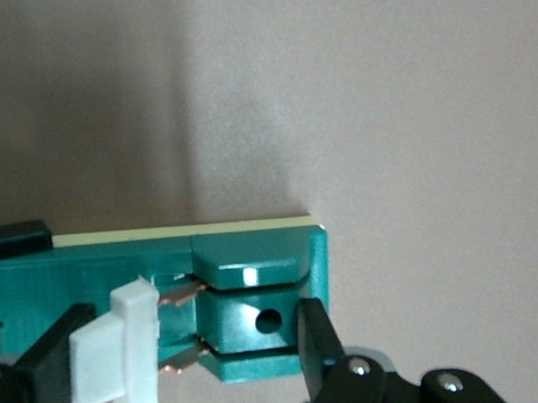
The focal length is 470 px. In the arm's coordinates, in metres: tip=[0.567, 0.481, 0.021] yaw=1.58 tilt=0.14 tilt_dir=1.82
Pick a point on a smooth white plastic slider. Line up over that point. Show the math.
Smooth white plastic slider: at (114, 351)
Spot straight below the gripper: (194, 324)
Gap right in the image ≈ -0.025 m
Gap up in the image ≈ 0.006 m (measured in the arm's xy plane; from this camera angle, the point appears below the landing spot)
Image right, in the arm's axes = (cos(yaw), sin(yaw)) = (cos(1.58), sin(1.58)) = (-0.009, 1.000)
Image up, in the arm's axes = (-sin(yaw), cos(yaw)) = (-1.000, -0.009)
Move = gap right × image right + gap up × image up = -0.025 × (-0.009, 1.000) + 0.006 × (-1.000, -0.009) = (-0.006, -0.025) m
Goal = tip + move = (0.567, 0.481) + (-0.006, -0.025) = (0.561, 0.456) m
Length of the move = √((-0.006)² + (-0.025)²) = 0.026 m
Lined up already (within 0.02 m)? 0.026 ≥ 0.02, so no
